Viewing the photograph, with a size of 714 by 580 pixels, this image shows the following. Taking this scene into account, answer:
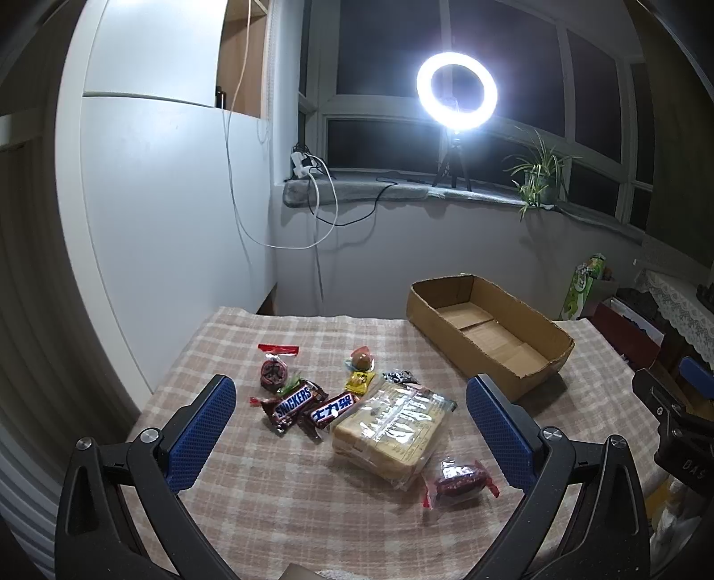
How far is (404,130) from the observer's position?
1303 mm

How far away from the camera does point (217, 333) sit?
1.353ft

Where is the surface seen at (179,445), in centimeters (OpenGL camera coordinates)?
(-5.1, -4.4, -6.0)

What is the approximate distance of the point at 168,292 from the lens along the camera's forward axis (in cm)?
34.3

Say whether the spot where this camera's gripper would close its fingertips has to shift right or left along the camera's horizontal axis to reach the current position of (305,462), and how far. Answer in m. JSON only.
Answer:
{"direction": "left", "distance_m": 0.047}

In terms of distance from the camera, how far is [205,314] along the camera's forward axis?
17.86 inches

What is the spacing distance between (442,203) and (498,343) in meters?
0.485

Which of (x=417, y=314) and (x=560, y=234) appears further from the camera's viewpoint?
(x=560, y=234)

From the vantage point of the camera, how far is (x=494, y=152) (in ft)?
4.200

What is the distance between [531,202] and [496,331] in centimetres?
47.5

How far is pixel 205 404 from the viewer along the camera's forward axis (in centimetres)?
8.0

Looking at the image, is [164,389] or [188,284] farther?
[188,284]

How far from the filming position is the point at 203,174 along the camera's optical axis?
1.310 ft

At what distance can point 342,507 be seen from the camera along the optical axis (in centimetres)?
19.3

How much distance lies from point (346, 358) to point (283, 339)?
0.106 metres

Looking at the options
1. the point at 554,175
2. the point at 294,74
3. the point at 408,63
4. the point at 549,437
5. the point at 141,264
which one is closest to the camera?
the point at 549,437

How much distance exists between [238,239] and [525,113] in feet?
5.665

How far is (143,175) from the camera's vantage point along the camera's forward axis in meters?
0.254

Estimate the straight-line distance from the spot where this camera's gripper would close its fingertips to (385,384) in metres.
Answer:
0.179

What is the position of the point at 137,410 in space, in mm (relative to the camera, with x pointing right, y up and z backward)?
(-277, -146, -250)

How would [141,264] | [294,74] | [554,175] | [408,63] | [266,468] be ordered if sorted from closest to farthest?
[266,468] < [141,264] < [554,175] < [294,74] < [408,63]

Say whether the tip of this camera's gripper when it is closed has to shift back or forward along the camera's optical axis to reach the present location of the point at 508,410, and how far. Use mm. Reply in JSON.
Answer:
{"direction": "back", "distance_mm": 55}

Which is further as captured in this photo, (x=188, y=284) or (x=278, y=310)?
(x=278, y=310)

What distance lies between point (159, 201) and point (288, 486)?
0.387 m

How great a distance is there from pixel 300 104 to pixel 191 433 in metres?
1.275

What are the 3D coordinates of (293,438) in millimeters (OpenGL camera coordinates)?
(-63, -151, -262)

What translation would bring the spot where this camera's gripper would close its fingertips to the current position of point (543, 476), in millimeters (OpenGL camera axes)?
(48, -11, 85)
